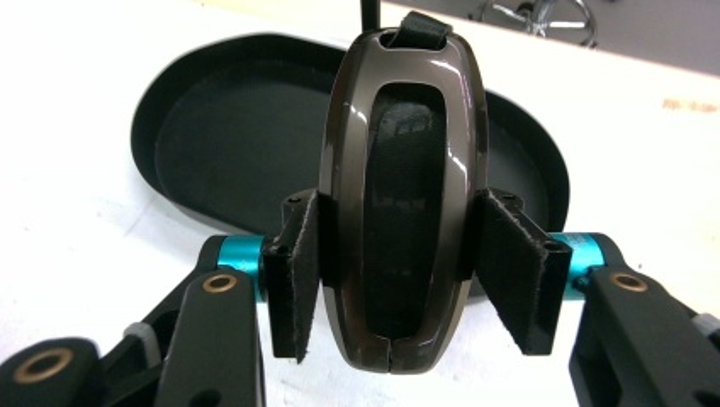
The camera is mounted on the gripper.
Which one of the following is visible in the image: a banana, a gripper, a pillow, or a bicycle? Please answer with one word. Gripper
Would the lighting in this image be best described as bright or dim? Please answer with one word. Bright
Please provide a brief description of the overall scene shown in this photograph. A robotic gripper with two dark fingers and teal accents holds a glossy brown, elongated object with a dark central panel. Behind it, a black tray with rounded ends rests on a pale surface. Part of a metallic item is visible in the background near the top edge.
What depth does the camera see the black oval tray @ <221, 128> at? ~282 mm
